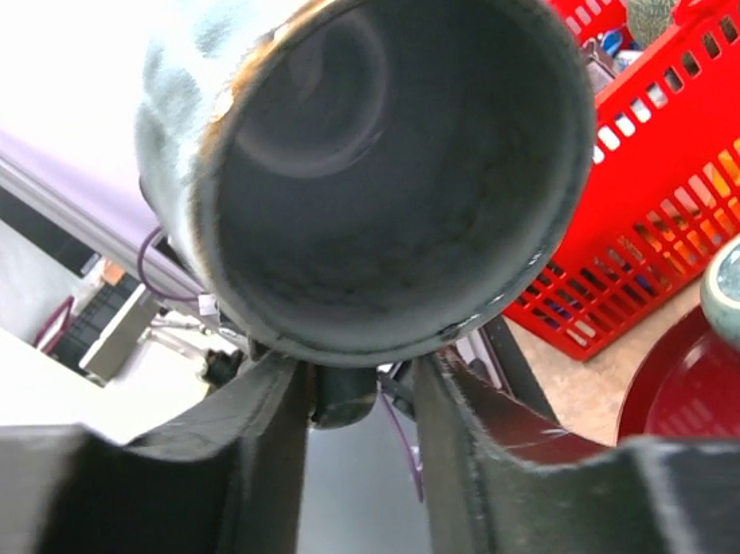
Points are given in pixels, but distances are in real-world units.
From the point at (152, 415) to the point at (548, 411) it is 2824 mm.
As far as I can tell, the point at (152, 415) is 2938 mm from the camera.
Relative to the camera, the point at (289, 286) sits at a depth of 122 mm.
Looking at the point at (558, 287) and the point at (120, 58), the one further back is the point at (120, 58).
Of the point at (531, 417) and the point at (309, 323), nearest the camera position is the point at (531, 417).
